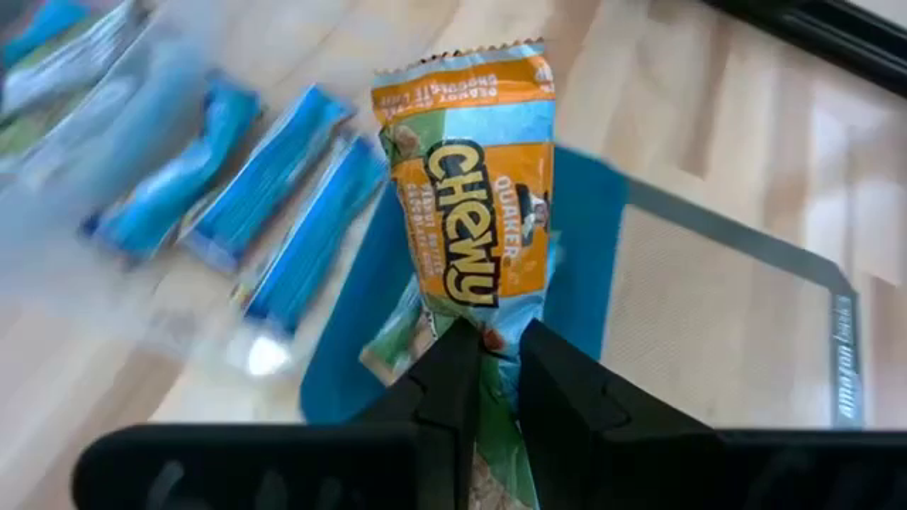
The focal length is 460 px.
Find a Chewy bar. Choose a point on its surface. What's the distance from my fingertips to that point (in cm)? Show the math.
Where the fingertips would meet: pixel (499, 339), depth: about 11.0 cm
Chewy bar: pixel (218, 235), depth: about 25.7 cm
Forward = object depth - fingertip depth = 25.7 - 11.0 = 14.7 cm
Right of the fingertips: about -14.4 cm
Down from the fingertips: about -3.2 cm
Total distance = sqrt(forward^2 + right^2 + down^2) = sqrt(14.7^2 + (-14.4)^2 + (-3.2)^2) = 20.8 cm
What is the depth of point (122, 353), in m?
0.25
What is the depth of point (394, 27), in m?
0.37
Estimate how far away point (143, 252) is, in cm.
24.3
